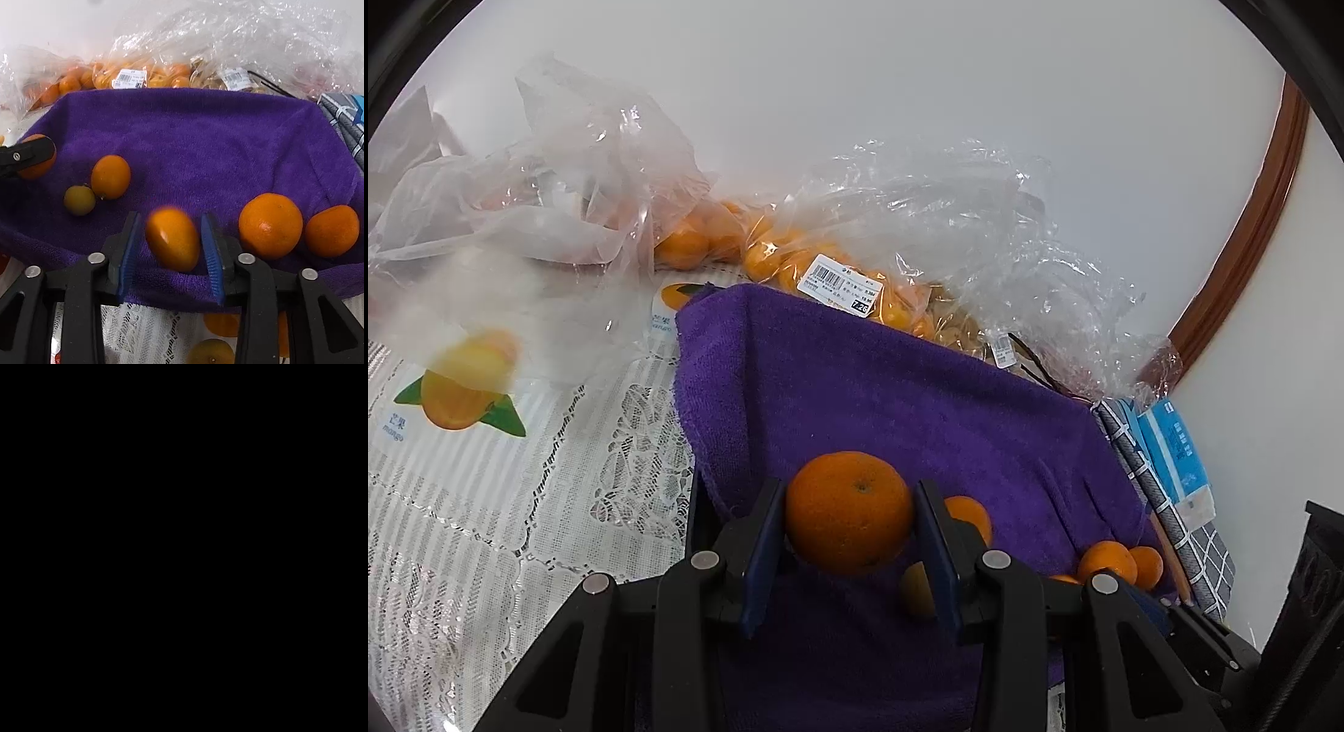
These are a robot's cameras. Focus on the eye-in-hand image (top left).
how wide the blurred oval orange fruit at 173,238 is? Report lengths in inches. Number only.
1.1
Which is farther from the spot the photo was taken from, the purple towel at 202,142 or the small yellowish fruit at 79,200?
purple towel
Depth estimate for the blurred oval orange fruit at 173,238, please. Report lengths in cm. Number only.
11.3
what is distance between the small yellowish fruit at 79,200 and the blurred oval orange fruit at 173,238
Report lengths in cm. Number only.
8.1
